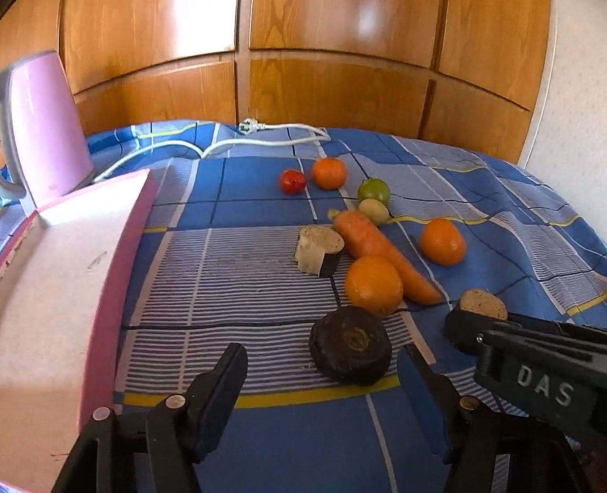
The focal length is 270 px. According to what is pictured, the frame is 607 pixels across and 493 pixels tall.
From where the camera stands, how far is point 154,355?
12.8 cm

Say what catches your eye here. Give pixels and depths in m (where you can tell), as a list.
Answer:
- pink kettle (44, 130)
- red tomato (292, 181): 0.277 m
- plug (250, 125): 0.457 m
- green tomato (373, 190): 0.256 m
- pink-rimmed white tray (111, 302): 0.130 m
- small brownish fruit (373, 211)

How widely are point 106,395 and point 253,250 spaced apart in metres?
0.145

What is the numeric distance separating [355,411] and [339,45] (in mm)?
543

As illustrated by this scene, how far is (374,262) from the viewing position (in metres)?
0.162

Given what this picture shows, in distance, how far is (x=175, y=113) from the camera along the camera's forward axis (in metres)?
0.433

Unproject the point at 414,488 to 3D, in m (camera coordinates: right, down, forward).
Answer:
(0.048, 0.106, 0.076)

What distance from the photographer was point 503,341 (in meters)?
0.060

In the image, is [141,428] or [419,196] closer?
[141,428]

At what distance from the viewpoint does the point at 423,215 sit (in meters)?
0.266

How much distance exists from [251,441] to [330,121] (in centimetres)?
53.1

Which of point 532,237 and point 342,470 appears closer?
point 342,470

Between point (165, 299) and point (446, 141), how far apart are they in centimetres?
64.8

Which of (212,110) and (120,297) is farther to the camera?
(212,110)

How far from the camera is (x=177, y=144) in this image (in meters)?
0.413

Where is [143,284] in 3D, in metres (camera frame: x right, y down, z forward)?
(-0.116, 0.024, 0.170)

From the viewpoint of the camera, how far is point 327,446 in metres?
0.097

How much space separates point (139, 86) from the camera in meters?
0.378
